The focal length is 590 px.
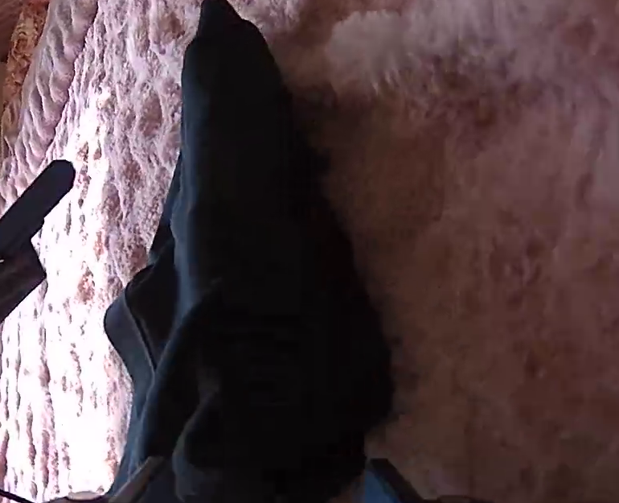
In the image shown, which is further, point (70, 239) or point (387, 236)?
point (70, 239)

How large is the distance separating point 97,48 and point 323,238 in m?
0.81

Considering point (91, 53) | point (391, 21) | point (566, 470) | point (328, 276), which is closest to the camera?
point (566, 470)

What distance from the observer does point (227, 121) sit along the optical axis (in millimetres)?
185

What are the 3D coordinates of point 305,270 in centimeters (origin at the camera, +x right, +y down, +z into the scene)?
(-0.1, 0.5, 16.1)

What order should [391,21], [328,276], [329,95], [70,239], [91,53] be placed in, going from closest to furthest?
[328,276] → [391,21] → [329,95] → [70,239] → [91,53]

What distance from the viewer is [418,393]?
160mm

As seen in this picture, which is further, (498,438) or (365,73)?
(365,73)

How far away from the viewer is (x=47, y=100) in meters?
1.13

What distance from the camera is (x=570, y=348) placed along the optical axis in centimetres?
12.1

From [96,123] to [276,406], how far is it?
2.237 feet

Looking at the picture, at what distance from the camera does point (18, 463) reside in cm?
101.7

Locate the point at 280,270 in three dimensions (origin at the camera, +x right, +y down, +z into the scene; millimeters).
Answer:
(-8, 5, 161)

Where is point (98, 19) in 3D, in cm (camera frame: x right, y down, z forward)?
(-33.1, -38.4, 88.4)

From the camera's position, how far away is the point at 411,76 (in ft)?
0.59

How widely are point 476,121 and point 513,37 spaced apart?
0.083ft

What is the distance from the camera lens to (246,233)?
0.545 ft

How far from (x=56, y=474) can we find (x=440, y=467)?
0.75 metres

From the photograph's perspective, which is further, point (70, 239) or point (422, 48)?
point (70, 239)

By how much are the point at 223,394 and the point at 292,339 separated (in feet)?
0.07

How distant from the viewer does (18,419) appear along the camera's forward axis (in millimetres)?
1032

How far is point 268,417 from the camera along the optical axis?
14.3cm

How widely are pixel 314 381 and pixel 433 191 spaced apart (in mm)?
63
